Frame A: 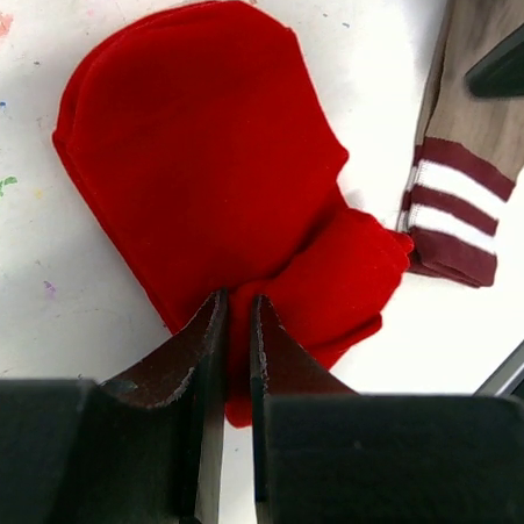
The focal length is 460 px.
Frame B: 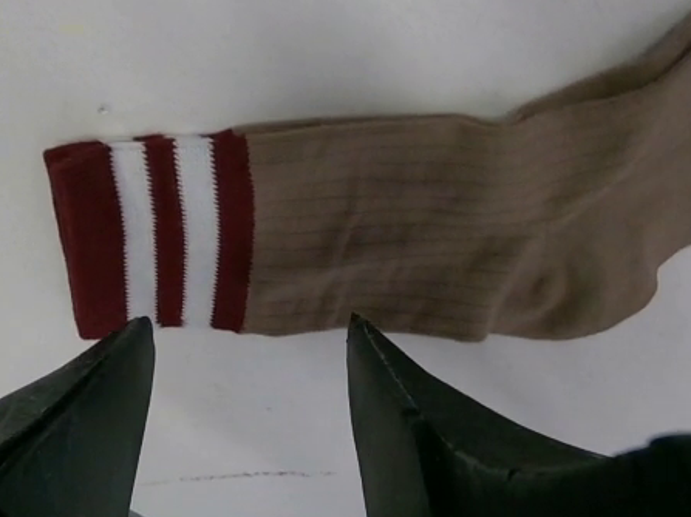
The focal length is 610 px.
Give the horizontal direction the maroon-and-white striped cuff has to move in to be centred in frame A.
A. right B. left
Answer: B. left
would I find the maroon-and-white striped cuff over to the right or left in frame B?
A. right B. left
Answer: B. left
